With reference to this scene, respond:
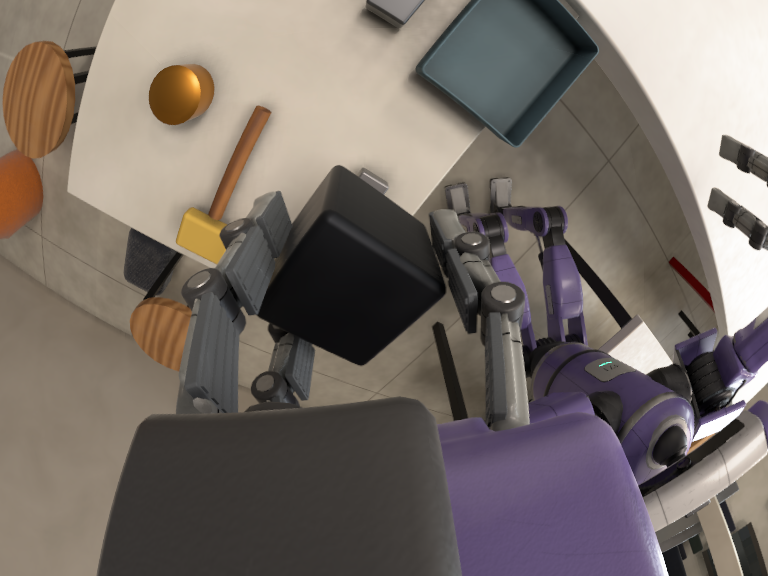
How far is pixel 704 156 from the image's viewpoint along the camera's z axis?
437mm

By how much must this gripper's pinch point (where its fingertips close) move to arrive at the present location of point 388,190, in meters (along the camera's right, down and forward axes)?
(0.015, -0.144, 0.365)

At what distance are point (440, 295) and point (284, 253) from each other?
0.07 m

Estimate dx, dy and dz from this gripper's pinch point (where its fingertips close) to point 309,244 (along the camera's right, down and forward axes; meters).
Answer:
(-0.018, -0.003, -0.040)

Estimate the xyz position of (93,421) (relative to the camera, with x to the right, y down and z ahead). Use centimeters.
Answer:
(-162.9, 74.9, 124.4)

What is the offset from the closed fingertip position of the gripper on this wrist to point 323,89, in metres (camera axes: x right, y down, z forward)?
(-0.078, -0.272, 0.258)

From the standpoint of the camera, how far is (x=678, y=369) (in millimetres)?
448

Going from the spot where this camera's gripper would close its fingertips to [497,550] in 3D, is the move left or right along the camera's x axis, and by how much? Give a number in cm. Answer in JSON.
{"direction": "right", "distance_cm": 2.1}

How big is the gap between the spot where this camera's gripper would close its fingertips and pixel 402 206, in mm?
405

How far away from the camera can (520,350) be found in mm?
93

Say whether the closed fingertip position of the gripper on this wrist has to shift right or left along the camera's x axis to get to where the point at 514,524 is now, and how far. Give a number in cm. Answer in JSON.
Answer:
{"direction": "right", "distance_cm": 2.4}

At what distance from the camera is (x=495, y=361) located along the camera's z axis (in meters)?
0.09

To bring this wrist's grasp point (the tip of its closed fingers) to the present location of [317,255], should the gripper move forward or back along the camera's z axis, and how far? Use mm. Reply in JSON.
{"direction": "back", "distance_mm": 38}

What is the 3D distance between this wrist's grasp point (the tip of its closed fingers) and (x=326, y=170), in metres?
0.39

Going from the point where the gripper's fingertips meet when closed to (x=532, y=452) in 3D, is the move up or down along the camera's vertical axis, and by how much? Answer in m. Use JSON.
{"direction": "down", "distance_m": 0.034}

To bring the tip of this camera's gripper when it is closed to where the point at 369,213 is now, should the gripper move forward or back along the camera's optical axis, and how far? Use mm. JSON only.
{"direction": "back", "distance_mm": 24}

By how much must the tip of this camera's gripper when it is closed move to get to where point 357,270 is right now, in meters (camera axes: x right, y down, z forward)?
(-0.001, 0.006, -0.033)

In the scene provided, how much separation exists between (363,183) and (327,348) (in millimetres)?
79

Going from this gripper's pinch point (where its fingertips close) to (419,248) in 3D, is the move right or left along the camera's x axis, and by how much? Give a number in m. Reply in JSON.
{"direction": "right", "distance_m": 0.023}

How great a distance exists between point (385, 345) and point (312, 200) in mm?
74
